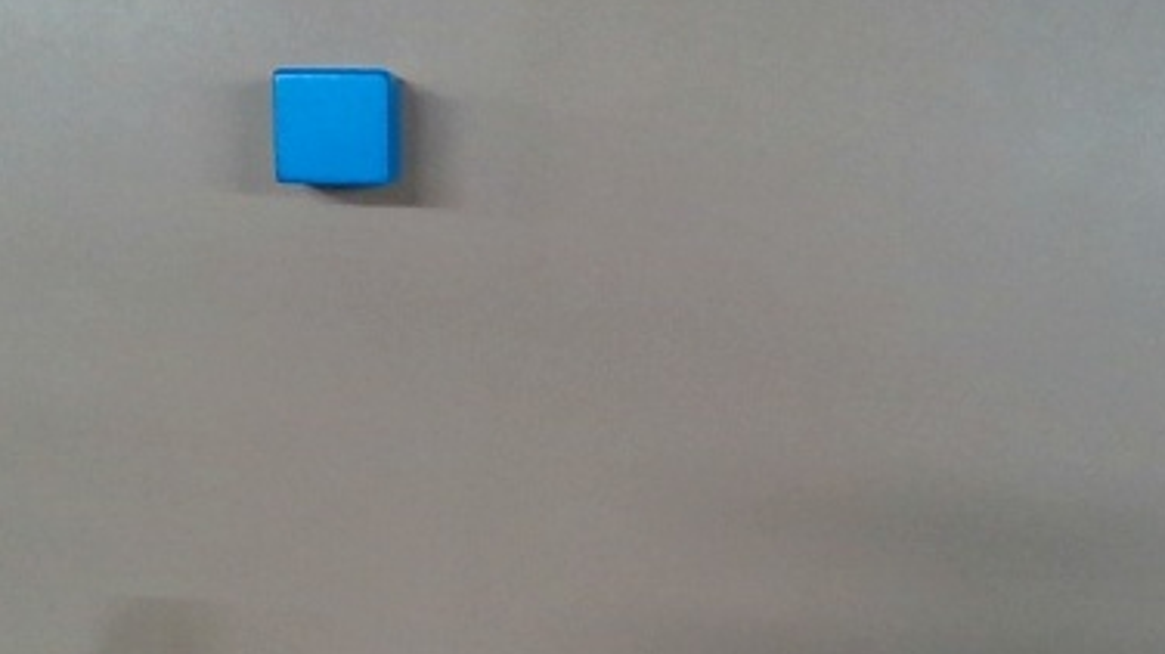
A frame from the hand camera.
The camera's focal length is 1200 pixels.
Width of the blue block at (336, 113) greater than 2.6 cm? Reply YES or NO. YES
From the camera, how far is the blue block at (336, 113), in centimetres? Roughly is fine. 52 cm
